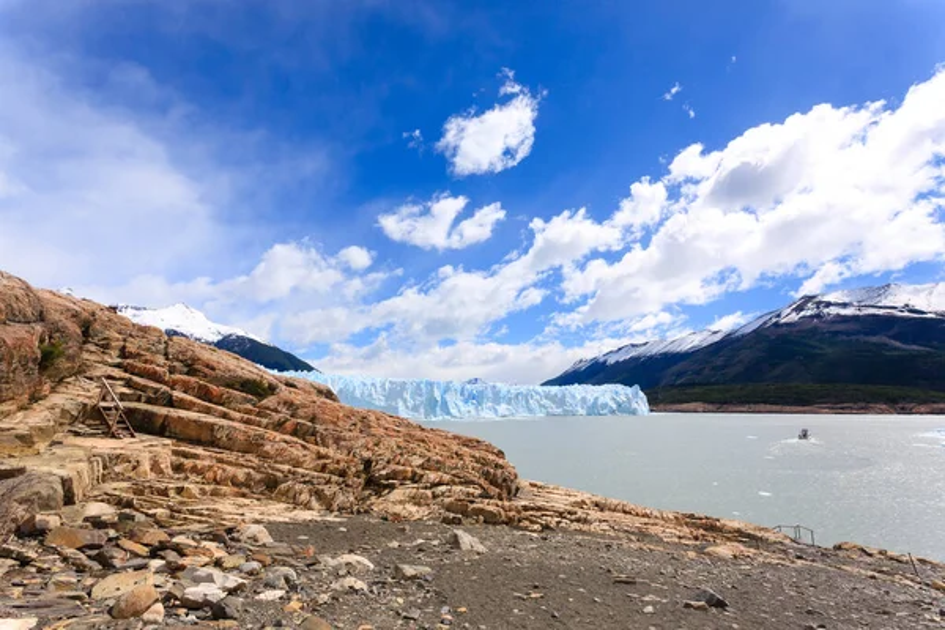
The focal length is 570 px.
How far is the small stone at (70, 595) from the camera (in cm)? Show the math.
Opposite edges: (57, 594), (88, 597)
Physical size ≈ 31.9 cm
Size in pixels = sqrt((88 - 57)^2 + (597 - 594)^2) = 31 px
Depth = focal length * physical size / size in pixels = 570 * 31.9 / 31 = 586.5 cm
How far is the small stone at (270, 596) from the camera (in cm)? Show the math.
Opposite edges: (256, 595), (285, 595)
Physical size ≈ 35.4 cm
Size in pixels = 285 - 256 = 29 px
Depth = focal length * physical size / size in pixels = 570 * 35.4 / 29 = 695.8 cm
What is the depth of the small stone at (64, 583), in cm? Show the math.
Opposite edges: (46, 584), (79, 582)
Physical size ≈ 35.5 cm
Size in pixels = sqrt((79 - 46)^2 + (584 - 582)^2) = 33 px
Depth = focal length * physical size / size in pixels = 570 * 35.5 / 33 = 613.2 cm
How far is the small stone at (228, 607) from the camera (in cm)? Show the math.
Opposite edges: (210, 607), (242, 607)
Physical size ≈ 32.9 cm
Size in pixels = 242 - 210 = 32 px
Depth = focal length * physical size / size in pixels = 570 * 32.9 / 32 = 586.0 cm
